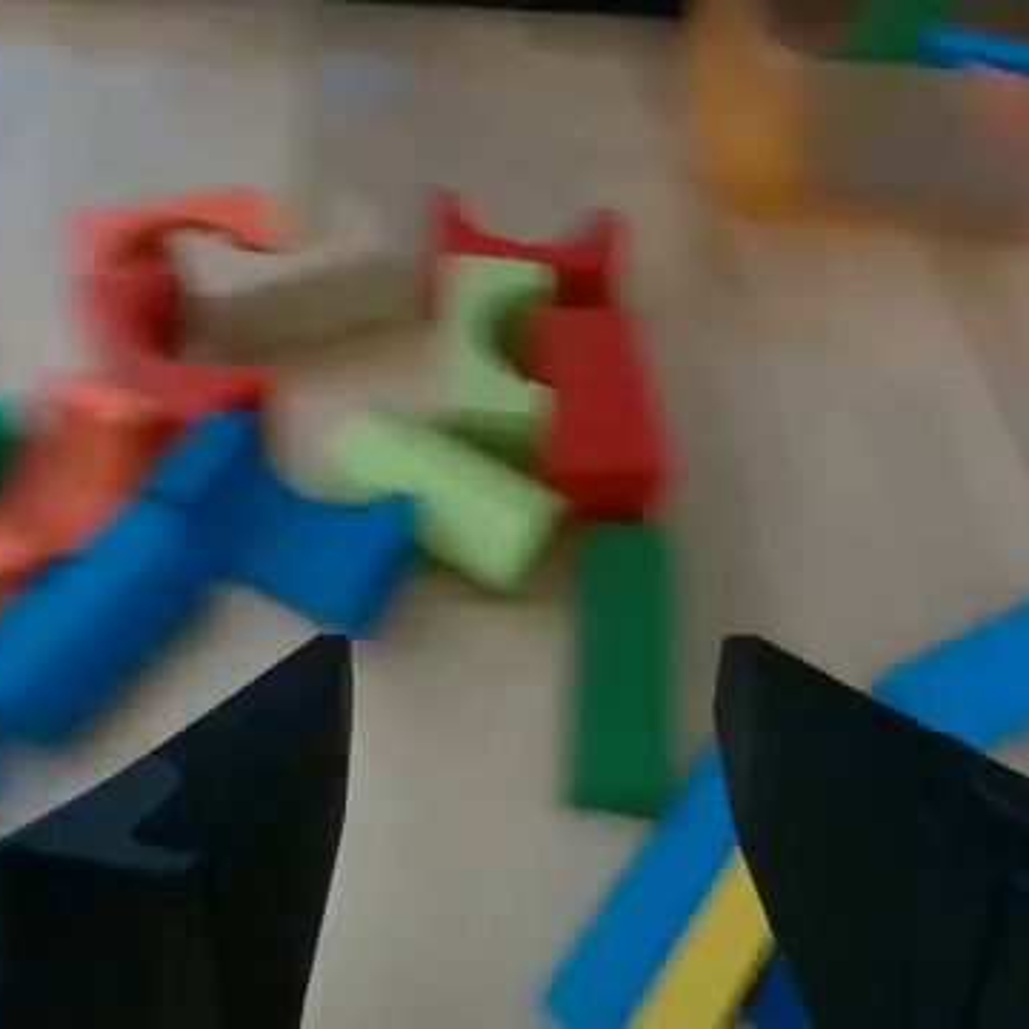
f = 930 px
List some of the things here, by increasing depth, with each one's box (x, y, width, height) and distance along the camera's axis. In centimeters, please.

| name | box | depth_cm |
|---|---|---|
| yellow rectangular block | [629, 852, 143, 177] | 18.5 |
| light green block | [329, 414, 234, 175] | 23.3 |
| green rectangular block | [569, 523, 106, 294] | 23.5 |
| red rectangular block | [529, 306, 140, 214] | 24.3 |
| red arch block | [77, 189, 209, 234] | 26.3 |
| light green block | [440, 257, 115, 203] | 27.0 |
| beige wooden block | [183, 197, 234, 160] | 28.2 |
| red arch block | [423, 192, 200, 114] | 28.3 |

